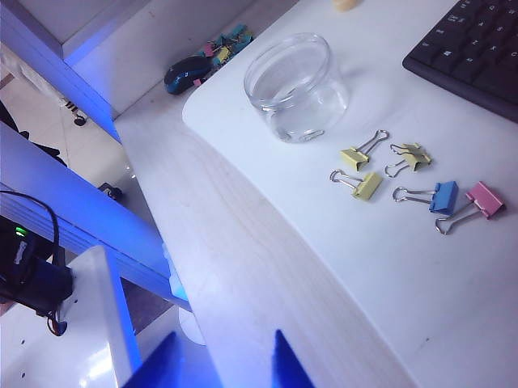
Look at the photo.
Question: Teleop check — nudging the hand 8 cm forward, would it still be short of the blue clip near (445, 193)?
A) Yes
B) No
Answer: A

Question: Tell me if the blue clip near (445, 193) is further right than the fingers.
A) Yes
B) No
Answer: A

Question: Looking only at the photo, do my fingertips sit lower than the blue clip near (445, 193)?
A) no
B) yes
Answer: B

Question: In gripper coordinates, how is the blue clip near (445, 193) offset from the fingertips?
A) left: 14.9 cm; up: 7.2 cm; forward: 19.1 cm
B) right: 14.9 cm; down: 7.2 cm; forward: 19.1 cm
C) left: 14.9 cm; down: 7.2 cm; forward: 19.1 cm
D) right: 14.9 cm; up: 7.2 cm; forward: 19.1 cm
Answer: B

